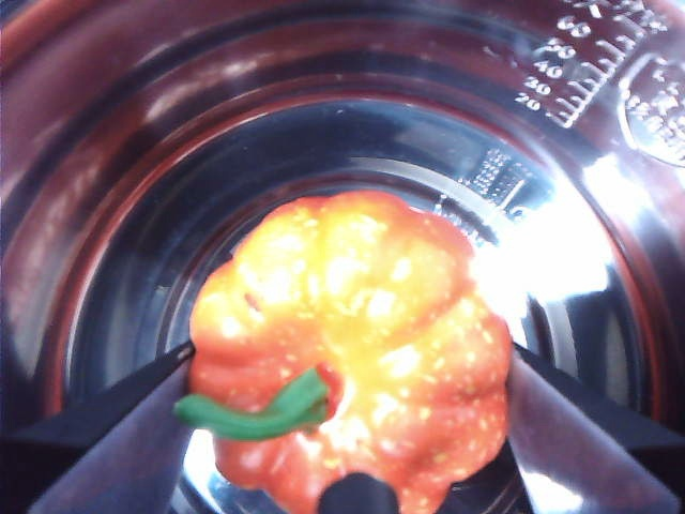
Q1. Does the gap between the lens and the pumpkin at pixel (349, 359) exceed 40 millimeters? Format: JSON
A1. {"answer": true}

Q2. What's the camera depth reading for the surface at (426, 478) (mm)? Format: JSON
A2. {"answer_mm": 103}

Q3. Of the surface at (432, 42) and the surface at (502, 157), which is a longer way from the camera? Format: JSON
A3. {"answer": "surface at (502, 157)"}

